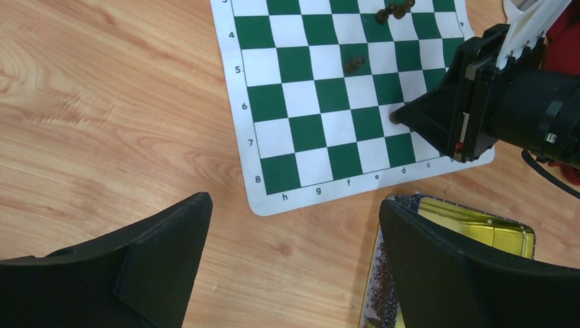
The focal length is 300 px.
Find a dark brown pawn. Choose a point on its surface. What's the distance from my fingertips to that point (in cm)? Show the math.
Where the fingertips would meet: pixel (293, 204), depth: about 14.9 cm
Dark brown pawn: pixel (357, 61), depth: about 31.0 cm
Forward = object depth - fingertip depth = 31.0 - 14.9 = 16.1 cm
Right of the fingertips: about 6.6 cm
Down from the fingertips: about -13.0 cm
Straight-line distance = sqrt(forward^2 + right^2 + down^2) = sqrt(16.1^2 + 6.6^2 + (-13.0)^2) = 21.7 cm
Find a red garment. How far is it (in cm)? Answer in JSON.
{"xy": [562, 54], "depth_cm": 40.7}
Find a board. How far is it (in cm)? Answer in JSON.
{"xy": [325, 149], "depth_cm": 31.9}
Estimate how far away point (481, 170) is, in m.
0.386
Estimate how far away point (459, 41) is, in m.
0.384
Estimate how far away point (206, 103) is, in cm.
28.5
